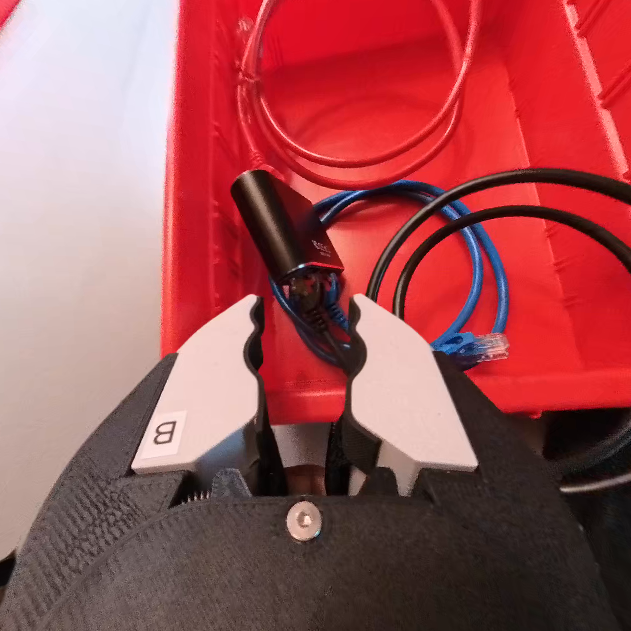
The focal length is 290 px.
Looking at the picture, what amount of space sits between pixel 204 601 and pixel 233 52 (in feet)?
0.847

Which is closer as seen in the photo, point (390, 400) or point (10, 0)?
point (390, 400)

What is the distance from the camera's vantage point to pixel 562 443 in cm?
16.1

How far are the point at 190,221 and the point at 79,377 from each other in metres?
0.180

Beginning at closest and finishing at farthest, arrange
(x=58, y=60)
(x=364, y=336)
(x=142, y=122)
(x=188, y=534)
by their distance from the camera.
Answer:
(x=188, y=534)
(x=364, y=336)
(x=142, y=122)
(x=58, y=60)

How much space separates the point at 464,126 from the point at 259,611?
0.915ft

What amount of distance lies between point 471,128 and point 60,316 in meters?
0.347

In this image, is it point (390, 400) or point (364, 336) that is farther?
point (364, 336)

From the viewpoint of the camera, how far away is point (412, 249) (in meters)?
0.200

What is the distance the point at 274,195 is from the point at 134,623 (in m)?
0.141

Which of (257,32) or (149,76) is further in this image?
(149,76)

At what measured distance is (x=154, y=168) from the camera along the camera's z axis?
250 millimetres

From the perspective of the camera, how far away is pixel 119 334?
0.721 ft

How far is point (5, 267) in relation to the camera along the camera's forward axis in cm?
24.7

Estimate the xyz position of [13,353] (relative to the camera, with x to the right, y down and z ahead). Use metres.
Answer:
(-0.241, 0.031, 0.227)

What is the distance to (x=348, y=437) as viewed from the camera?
7.4 cm

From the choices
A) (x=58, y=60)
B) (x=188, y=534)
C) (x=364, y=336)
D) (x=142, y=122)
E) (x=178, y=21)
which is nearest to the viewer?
(x=188, y=534)

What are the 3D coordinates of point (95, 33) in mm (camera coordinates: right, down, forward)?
(-223, -285, 296)

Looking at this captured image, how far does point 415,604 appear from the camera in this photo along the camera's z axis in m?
0.040

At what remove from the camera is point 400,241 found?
0.144 meters

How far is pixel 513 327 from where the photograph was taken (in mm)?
186

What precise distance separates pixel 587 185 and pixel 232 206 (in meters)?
0.161

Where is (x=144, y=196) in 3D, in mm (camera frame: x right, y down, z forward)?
(-145, -100, 245)
